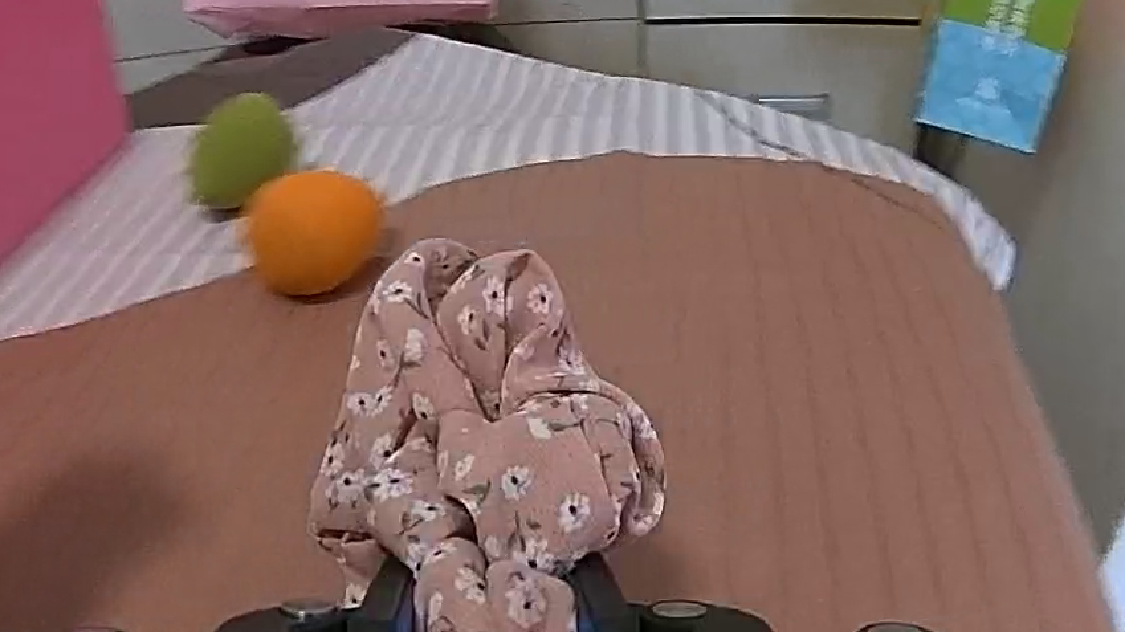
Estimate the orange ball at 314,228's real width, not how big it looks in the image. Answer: 4.3 centimeters
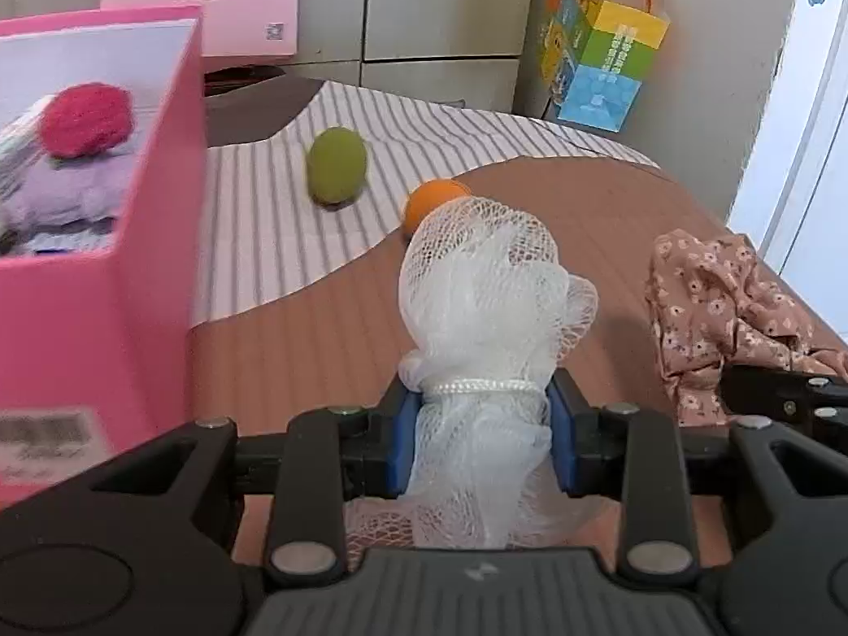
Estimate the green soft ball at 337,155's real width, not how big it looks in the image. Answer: 3.6 centimeters
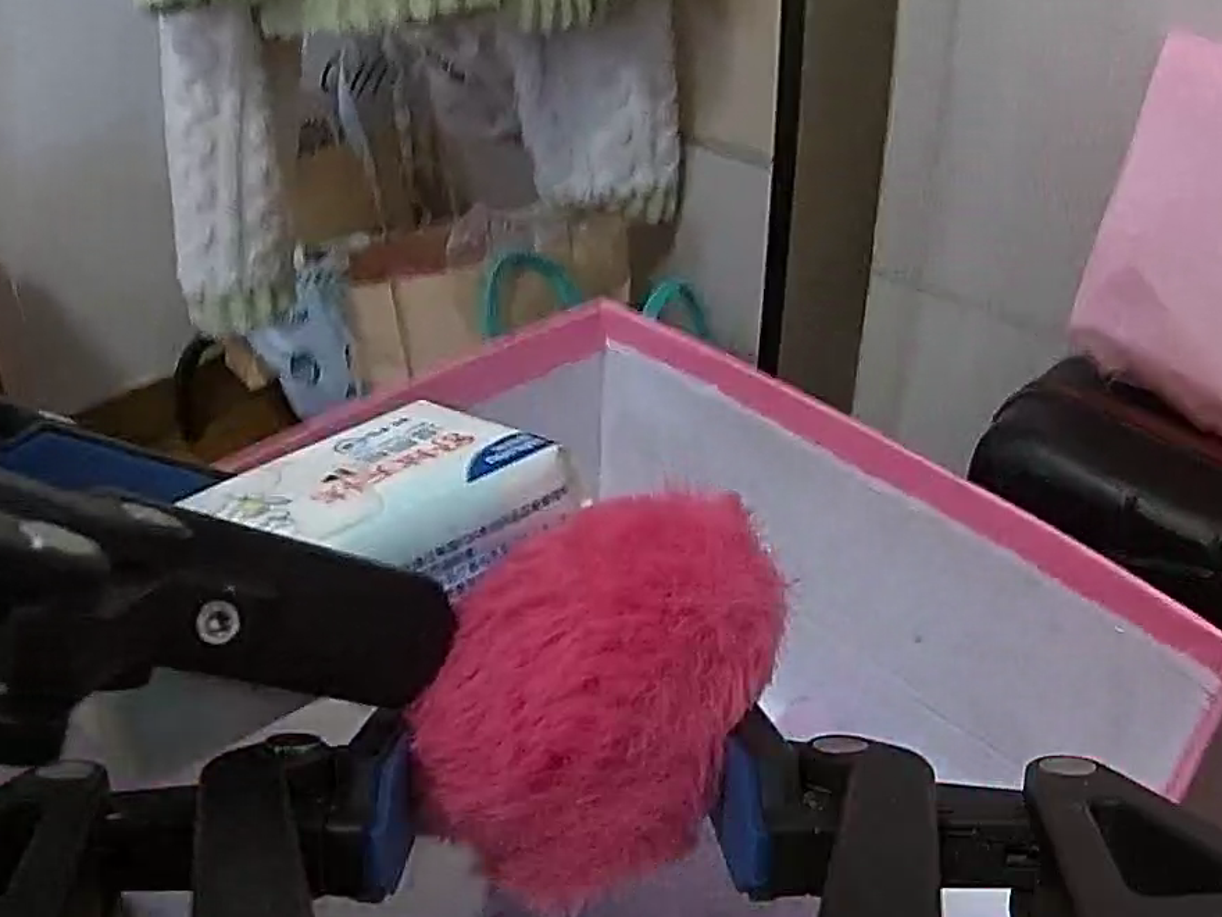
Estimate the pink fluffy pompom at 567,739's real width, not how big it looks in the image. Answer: 3.5 centimeters
